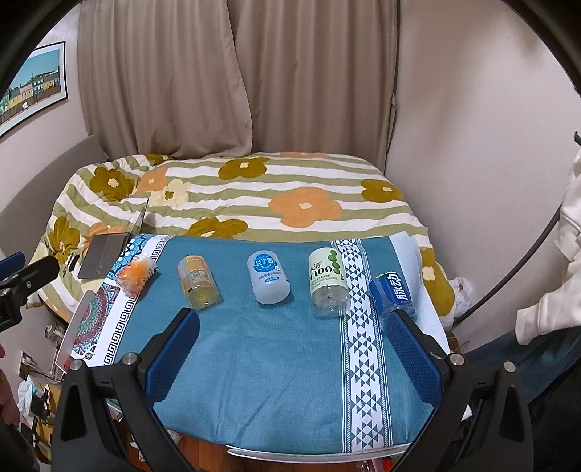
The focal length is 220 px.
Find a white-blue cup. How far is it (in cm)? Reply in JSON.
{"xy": [268, 276], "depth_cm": 34.1}
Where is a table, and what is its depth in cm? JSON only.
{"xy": [254, 363], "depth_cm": 29.7}
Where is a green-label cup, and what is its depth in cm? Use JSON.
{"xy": [326, 281], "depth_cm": 33.4}
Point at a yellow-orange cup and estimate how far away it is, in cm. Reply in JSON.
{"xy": [198, 280], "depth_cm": 33.6}
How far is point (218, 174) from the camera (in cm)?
107.5
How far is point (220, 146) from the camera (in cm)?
129.0
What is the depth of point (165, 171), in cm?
111.1
